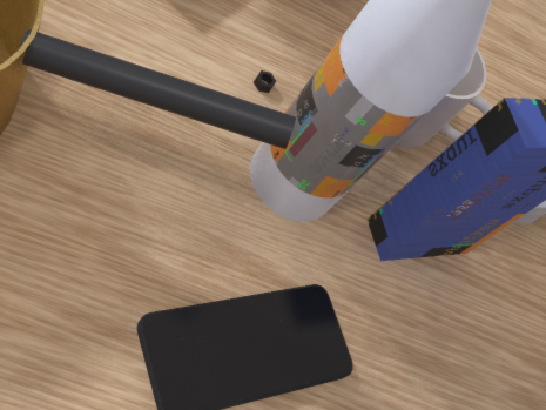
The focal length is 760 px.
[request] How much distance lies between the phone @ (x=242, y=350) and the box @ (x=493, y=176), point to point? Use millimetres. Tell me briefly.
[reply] Looks like 207 millimeters.
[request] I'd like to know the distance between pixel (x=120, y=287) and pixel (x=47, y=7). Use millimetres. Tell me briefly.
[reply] Estimated: 237 millimeters.
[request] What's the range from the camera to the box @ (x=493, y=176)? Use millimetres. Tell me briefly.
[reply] 506 millimeters or so.
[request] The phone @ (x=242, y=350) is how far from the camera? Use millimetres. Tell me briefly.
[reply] 517 millimeters.
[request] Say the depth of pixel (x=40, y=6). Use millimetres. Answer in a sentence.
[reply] It's 474 millimeters away.
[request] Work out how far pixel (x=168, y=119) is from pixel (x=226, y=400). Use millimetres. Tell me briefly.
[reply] approx 224 millimeters
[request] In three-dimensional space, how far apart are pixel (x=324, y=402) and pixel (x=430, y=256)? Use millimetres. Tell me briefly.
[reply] Around 172 millimeters, point to point.
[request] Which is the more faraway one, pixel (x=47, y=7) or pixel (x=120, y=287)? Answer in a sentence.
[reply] It's pixel (x=47, y=7).
